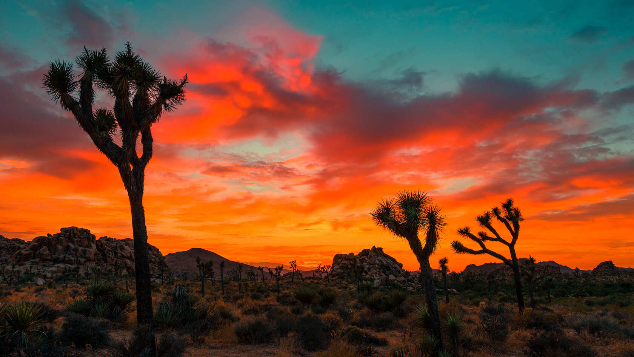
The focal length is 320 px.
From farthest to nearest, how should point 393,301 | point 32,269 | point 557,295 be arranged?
point 32,269 > point 557,295 > point 393,301

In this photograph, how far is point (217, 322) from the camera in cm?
1533

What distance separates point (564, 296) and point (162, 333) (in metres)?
55.0

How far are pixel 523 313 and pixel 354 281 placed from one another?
5839cm

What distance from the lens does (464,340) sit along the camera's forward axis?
42.3 feet

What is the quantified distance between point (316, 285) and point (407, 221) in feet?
168

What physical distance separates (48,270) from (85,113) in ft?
292

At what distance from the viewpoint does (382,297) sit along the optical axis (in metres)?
25.4

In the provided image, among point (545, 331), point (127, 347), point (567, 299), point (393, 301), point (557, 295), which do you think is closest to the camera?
point (127, 347)

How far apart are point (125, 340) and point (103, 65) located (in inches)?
423

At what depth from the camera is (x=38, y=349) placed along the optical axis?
8.13m

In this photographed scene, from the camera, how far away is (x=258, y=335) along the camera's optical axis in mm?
13609

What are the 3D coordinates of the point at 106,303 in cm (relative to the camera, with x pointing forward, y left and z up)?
(1581, 1042, -621)

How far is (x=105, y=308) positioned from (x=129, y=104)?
10.0 meters

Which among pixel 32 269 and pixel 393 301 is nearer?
pixel 393 301

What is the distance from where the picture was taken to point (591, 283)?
60.8 meters

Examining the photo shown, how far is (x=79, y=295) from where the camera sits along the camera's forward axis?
28.5m

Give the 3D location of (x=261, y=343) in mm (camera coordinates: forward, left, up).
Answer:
(13492, 2337, -6970)

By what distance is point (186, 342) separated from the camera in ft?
41.6

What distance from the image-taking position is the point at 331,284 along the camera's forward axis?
64.6 meters

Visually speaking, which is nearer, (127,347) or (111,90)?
(127,347)

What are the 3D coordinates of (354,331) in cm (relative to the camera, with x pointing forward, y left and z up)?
(1338, -156, -642)

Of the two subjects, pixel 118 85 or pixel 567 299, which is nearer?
pixel 118 85
